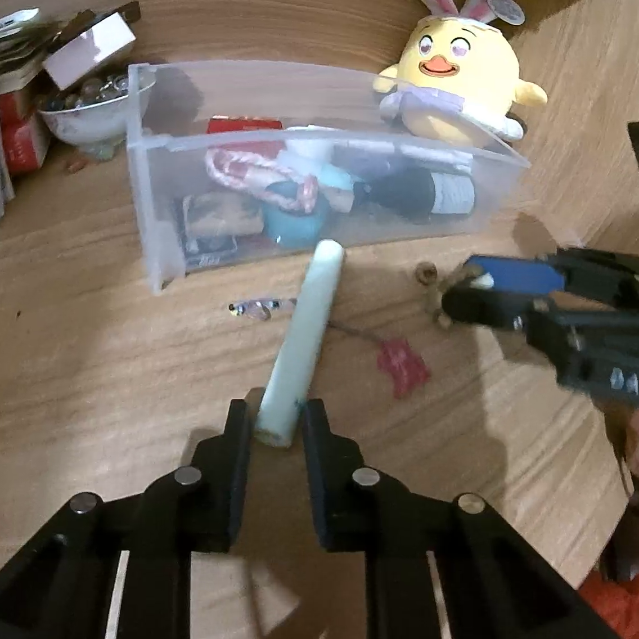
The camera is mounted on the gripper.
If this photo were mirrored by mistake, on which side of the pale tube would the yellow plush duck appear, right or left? left
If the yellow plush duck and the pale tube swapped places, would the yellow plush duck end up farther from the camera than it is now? no
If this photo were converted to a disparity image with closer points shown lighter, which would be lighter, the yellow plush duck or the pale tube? the pale tube
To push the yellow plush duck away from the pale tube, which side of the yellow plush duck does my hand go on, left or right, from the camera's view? left
